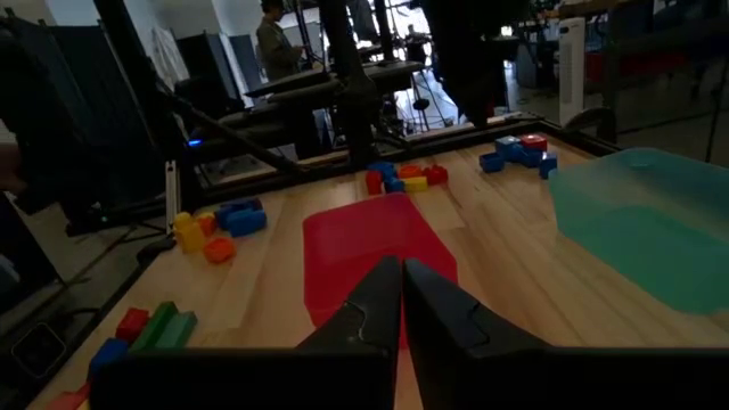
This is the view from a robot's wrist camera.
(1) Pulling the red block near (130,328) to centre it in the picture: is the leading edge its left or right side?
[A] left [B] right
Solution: [B] right
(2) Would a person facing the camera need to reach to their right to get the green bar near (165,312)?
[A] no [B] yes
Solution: [B] yes
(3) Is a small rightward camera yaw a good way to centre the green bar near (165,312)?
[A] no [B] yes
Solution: [A] no
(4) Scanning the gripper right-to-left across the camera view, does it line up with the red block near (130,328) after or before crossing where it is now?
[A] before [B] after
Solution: [B] after
